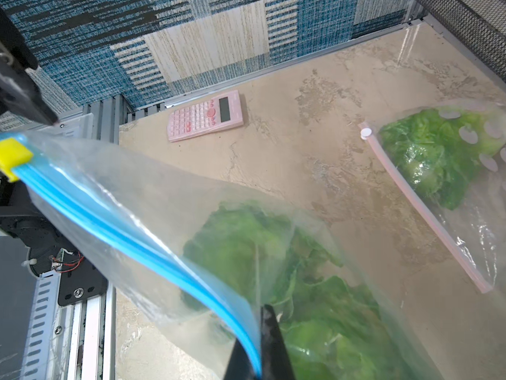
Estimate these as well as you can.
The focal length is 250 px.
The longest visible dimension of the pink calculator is 0.152 m.
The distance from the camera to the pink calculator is 0.495 m.
